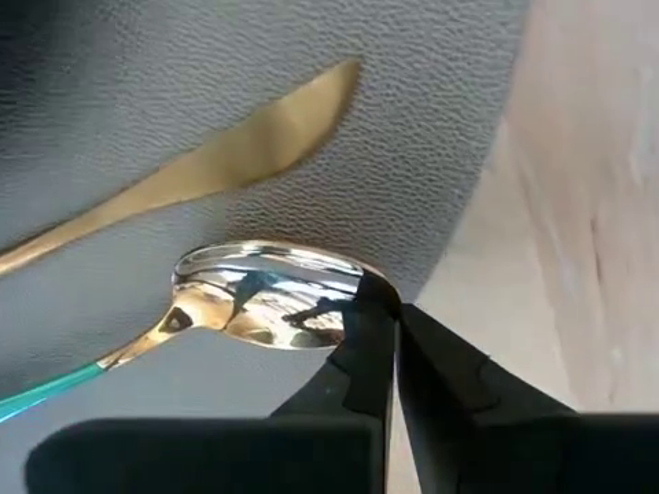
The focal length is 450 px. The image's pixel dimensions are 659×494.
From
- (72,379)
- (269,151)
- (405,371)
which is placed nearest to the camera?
(405,371)

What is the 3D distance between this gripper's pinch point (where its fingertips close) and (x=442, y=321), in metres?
0.024

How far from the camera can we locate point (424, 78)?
0.331 ft

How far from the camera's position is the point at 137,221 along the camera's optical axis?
0.128 meters

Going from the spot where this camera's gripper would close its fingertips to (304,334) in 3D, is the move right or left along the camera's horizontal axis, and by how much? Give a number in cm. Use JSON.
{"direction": "left", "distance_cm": 2.4}

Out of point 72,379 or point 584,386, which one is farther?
point 72,379

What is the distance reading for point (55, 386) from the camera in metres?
0.159

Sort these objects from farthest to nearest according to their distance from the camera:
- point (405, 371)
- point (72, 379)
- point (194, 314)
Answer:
point (72, 379)
point (194, 314)
point (405, 371)

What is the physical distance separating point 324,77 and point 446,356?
0.068 metres

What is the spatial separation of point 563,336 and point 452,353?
0.215 ft

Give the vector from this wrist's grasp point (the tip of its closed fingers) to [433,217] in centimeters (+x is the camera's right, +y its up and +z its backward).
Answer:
(1.0, 2.6, -0.6)

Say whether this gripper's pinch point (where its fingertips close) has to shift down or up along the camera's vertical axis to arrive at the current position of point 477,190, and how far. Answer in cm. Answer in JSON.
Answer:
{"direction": "up", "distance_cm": 3.3}

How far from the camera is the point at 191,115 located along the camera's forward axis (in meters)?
0.113

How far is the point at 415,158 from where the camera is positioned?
4.28 inches

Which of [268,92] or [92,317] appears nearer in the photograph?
[268,92]

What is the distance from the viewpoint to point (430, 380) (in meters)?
0.073

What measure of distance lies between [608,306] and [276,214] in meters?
0.094

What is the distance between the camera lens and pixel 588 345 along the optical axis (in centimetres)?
12.2

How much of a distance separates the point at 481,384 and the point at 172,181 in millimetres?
94

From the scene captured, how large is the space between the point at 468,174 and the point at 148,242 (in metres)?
0.090

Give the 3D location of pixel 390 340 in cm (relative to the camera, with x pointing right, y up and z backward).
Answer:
(1.2, -1.8, -8.3)

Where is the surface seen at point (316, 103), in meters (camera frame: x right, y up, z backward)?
(-0.003, 0.034, -0.107)

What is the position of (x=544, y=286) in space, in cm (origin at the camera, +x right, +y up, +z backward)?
(5.8, -1.1, -11.7)

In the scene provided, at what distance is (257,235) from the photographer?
0.407 feet

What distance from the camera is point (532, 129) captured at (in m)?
0.102

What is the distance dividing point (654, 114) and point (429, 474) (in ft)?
0.301

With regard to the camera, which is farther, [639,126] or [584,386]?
[584,386]
